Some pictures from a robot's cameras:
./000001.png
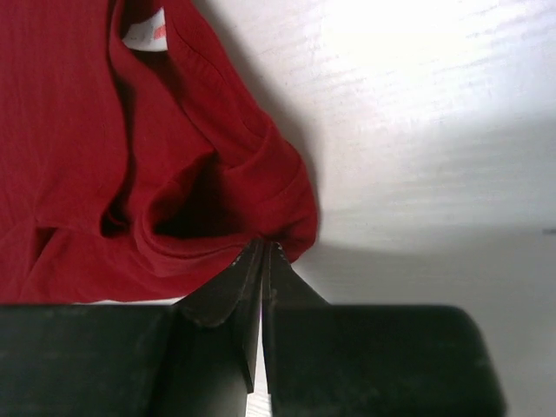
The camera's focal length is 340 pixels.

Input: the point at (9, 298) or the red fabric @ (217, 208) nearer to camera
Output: red fabric @ (217, 208)
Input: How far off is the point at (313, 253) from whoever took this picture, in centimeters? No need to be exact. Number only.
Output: 16
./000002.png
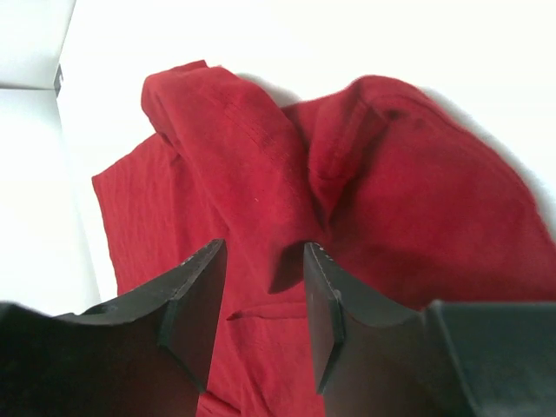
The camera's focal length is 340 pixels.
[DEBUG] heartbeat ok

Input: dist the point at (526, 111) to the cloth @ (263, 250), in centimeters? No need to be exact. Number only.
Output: 12
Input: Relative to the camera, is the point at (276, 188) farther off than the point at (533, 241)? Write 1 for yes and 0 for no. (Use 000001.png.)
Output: 1
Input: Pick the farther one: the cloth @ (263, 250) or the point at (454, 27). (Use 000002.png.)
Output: cloth @ (263, 250)
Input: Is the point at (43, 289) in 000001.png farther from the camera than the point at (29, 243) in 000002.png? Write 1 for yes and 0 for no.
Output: 0
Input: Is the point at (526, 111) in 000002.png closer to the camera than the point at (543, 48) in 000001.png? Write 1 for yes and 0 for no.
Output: 0
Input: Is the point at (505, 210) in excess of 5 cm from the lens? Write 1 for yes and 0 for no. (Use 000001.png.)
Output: 1
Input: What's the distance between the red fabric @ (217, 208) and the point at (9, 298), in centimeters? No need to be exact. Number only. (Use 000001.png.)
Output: 37
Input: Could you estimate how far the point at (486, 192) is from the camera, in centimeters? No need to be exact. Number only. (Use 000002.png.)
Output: 13
